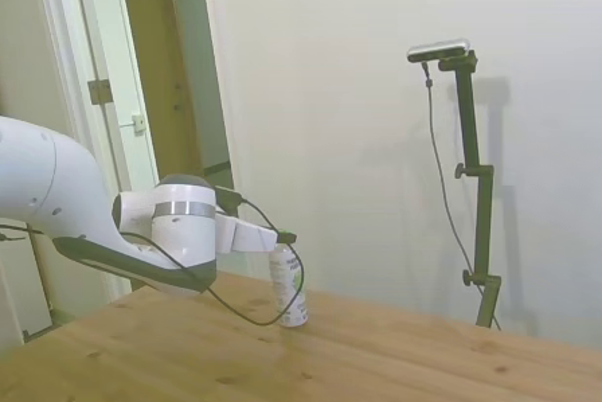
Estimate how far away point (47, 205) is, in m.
0.582
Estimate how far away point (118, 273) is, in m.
0.699
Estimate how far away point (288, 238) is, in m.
1.014
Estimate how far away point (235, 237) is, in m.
0.874
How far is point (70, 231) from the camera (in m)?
0.616
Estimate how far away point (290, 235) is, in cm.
101.8
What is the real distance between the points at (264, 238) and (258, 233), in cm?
1.4
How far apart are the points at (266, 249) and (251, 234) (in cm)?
3.9
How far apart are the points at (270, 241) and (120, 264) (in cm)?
29.6
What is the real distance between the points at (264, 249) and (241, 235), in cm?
4.7
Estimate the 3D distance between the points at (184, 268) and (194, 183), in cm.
12.6
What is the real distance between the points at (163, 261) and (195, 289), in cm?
7.1
